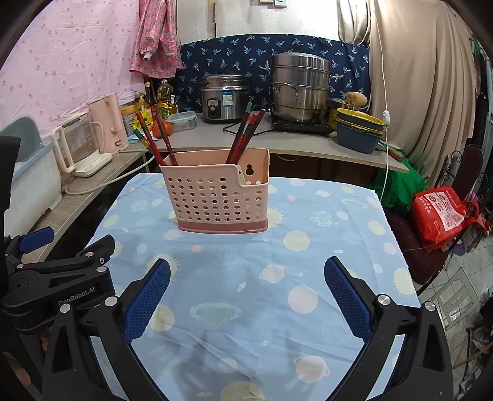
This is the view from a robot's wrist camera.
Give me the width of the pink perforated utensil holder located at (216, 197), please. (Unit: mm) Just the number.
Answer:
180
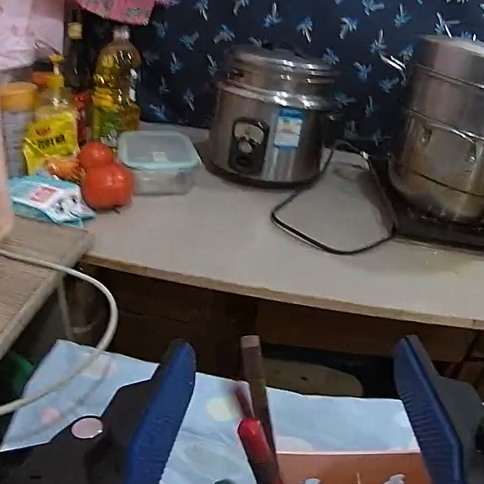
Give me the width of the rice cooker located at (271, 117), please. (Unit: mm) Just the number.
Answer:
238
